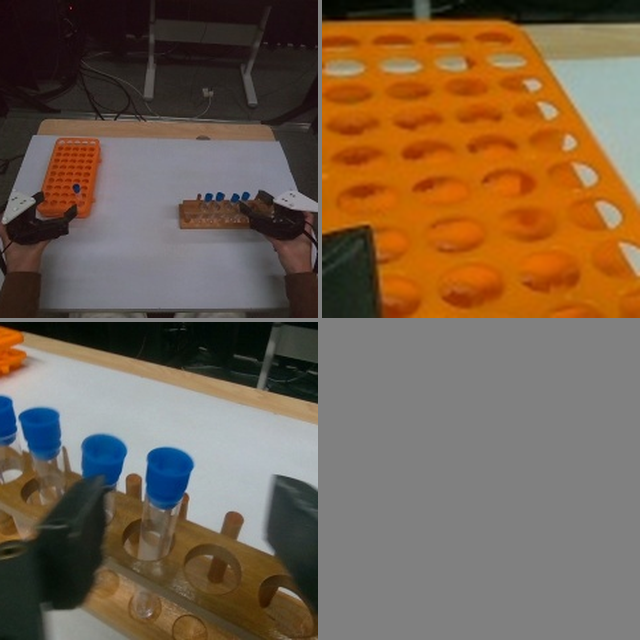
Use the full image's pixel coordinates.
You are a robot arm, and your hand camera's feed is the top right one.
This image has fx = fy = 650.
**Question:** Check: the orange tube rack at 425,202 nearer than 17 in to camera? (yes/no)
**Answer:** Yes

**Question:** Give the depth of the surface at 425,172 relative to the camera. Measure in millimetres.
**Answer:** 230

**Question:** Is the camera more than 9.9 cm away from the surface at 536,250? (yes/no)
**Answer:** Yes

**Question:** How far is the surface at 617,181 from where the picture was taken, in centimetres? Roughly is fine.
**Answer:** 23

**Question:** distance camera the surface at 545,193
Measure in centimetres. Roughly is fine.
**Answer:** 22

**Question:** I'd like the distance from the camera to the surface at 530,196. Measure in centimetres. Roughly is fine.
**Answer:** 22

